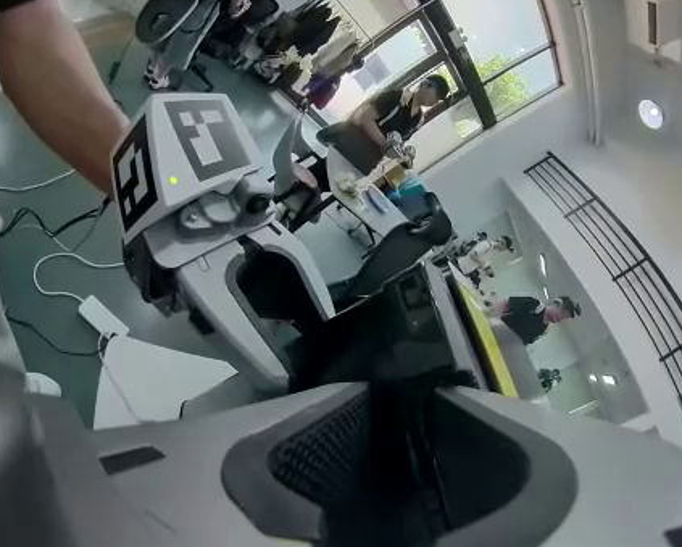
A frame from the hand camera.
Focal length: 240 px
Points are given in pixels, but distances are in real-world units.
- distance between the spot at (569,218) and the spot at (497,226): 1.98 metres
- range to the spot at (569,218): 3.07 metres
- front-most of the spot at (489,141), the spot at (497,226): the spot at (489,141)
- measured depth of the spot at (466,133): 3.84 metres
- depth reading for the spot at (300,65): 2.92 metres
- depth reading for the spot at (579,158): 3.11 metres
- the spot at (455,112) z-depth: 3.58 metres
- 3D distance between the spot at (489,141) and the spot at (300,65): 3.51 metres
